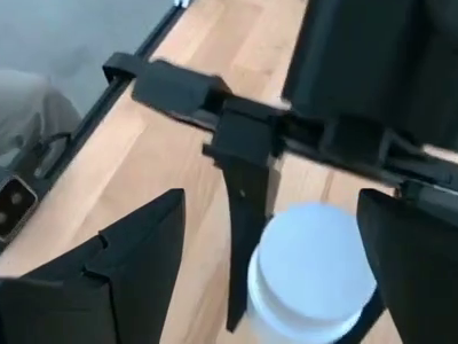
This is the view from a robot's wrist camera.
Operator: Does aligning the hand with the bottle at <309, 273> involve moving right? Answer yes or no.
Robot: yes
